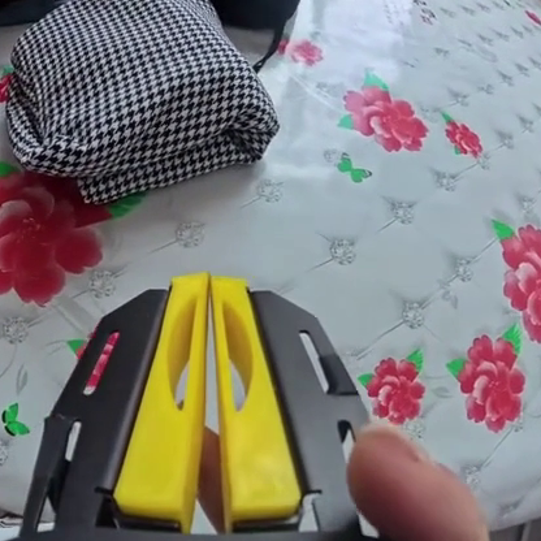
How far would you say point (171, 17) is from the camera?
0.39 metres

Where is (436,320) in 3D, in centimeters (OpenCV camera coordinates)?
(21.5, 6.1, 45.1)

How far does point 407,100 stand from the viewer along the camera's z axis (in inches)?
23.08

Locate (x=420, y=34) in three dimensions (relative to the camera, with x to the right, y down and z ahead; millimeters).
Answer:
(356, -512, 695)

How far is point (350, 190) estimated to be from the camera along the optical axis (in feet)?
1.60

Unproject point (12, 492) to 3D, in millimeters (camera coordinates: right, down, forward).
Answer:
(-263, 239, 275)

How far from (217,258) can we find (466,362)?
346mm

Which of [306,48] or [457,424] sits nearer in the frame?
[457,424]

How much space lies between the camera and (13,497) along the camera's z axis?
0.896 ft

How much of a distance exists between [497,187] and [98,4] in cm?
67.5

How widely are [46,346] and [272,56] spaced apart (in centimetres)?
55.2

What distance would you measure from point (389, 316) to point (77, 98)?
440 millimetres

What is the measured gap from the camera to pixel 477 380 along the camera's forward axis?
0.44 metres

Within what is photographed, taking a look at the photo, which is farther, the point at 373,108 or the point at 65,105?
the point at 373,108

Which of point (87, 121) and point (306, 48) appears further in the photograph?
point (306, 48)

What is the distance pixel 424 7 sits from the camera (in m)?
0.76

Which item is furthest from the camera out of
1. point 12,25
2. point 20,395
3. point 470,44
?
point 470,44

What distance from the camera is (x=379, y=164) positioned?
0.52 meters

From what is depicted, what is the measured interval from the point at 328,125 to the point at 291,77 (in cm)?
10.7

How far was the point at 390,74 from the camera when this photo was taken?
0.60 m

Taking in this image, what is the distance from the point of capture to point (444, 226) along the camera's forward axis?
505 mm

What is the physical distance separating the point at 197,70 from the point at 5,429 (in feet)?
1.47

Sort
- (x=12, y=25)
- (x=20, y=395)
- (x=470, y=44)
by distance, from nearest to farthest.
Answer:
1. (x=20, y=395)
2. (x=12, y=25)
3. (x=470, y=44)
